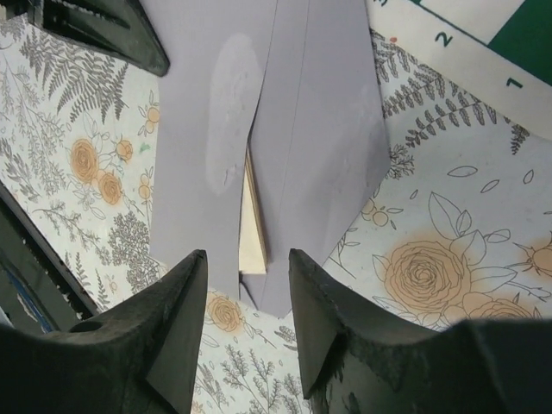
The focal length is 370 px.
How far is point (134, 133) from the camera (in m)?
0.294
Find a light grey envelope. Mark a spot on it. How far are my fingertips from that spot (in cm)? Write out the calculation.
Where the fingertips would meet: pixel (247, 257), depth ≈ 14.9 cm
Light grey envelope: pixel (338, 163), depth ≈ 21.1 cm
Forward = object depth − fingertip depth = 21.1 − 14.9 = 6.2 cm
Right of the fingertips ≈ 5.1 cm
Down from the fingertips ≈ -4.5 cm
Distance = √(forward² + right² + down²) = √(6.2² + 5.1² + (-4.5)²) = 9.2 cm
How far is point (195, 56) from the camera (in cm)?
25.1
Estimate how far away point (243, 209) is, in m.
0.251
